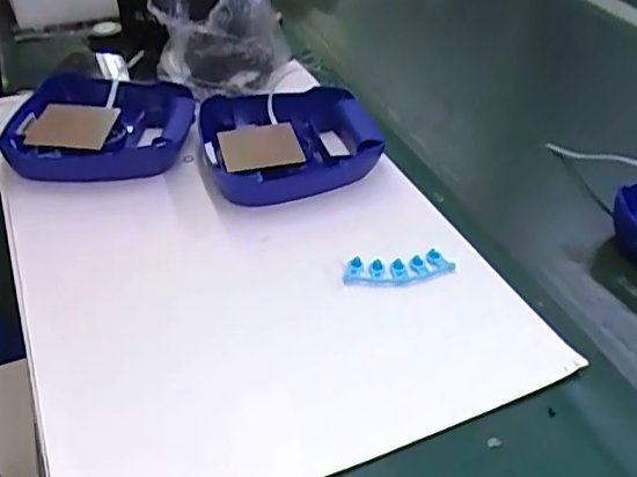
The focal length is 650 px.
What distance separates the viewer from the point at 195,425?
1.017m

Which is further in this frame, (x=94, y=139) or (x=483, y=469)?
(x=94, y=139)

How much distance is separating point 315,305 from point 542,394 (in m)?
0.364

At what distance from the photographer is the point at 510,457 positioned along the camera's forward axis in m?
0.434

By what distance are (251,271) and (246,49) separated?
269mm

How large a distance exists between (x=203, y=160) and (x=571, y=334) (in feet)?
1.335

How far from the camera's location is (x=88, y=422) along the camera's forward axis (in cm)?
97.4

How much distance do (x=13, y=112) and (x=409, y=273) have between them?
0.498 m

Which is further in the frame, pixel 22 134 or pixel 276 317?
pixel 276 317

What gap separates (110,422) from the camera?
38.91 inches

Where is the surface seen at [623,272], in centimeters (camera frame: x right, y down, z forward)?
(28.7, 3.2, 61.0)

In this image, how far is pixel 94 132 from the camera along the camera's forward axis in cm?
70.9

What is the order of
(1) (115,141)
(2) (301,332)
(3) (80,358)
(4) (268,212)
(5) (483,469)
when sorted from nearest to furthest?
1. (5) (483,469)
2. (4) (268,212)
3. (1) (115,141)
4. (2) (301,332)
5. (3) (80,358)

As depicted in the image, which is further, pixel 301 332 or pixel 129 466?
pixel 129 466

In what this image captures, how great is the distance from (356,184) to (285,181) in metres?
0.078

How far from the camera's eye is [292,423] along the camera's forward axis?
94.0 centimetres

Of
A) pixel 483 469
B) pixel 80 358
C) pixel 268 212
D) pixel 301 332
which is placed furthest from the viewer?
pixel 80 358

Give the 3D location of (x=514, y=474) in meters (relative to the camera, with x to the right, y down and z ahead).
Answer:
(0.129, 0.154, 0.425)

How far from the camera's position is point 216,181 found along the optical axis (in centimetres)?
63.6

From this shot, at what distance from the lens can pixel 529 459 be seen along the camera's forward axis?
43.2 cm

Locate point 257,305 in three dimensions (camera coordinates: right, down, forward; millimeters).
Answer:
(-77, 84, 821)

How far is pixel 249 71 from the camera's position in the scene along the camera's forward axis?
81.6 cm

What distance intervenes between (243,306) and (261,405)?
0.214m
